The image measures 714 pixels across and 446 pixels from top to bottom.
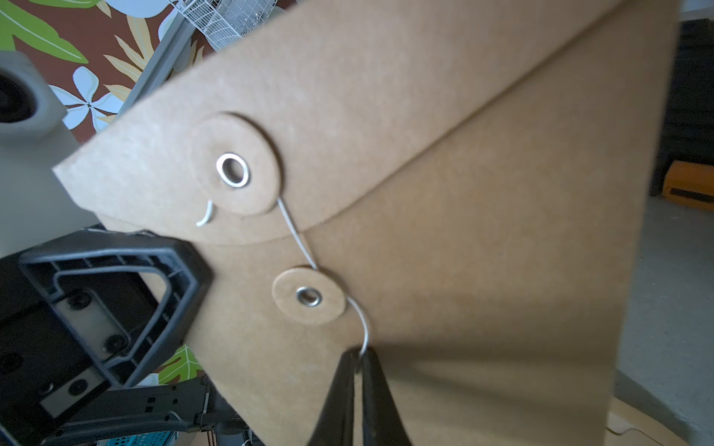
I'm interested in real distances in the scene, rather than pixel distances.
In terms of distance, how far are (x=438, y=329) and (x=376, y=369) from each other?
2.4 cm

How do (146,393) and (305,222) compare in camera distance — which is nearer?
(305,222)

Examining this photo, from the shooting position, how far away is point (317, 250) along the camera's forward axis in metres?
0.07

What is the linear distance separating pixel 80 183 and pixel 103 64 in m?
0.55

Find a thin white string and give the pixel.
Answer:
[366, 328]

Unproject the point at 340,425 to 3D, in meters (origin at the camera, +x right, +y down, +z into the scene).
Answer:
(-0.004, 0.047, 0.062)

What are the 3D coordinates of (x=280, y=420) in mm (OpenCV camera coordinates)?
(-38, 93, 126)

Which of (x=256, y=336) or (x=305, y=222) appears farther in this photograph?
(x=256, y=336)

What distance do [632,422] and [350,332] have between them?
0.29 meters

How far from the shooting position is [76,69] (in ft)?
1.37

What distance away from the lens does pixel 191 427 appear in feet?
1.17

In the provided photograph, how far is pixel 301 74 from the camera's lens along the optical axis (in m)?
0.05

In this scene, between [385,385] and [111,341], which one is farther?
[111,341]

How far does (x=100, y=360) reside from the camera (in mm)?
103

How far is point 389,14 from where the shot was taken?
0.04 metres

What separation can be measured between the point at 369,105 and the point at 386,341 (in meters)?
0.07

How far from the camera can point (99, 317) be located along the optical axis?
10.3 centimetres

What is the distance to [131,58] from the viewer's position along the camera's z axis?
1.484 ft
